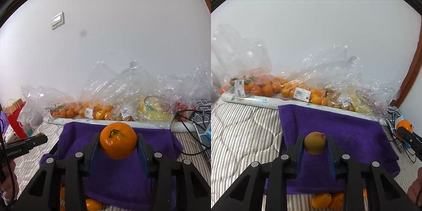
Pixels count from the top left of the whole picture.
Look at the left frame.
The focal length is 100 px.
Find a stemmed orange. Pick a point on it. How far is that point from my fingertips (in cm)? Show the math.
Where the fingertips would meet: at (119, 138), depth ≈ 12.9 cm
Stemmed orange: at (118, 140), depth ≈ 9.5 cm
Ahead = object depth − fingertip depth = 9.5 − 12.9 = -3.4 cm
Right of the fingertips ≈ -0.1 cm
Down from the fingertips ≈ -0.7 cm
Distance = √(ahead² + right² + down²) = √((-3.4)² + (-0.1)² + (-0.7)²) = 3.5 cm
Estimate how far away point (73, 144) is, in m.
0.293
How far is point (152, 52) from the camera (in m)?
0.327
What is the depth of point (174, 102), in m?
0.272
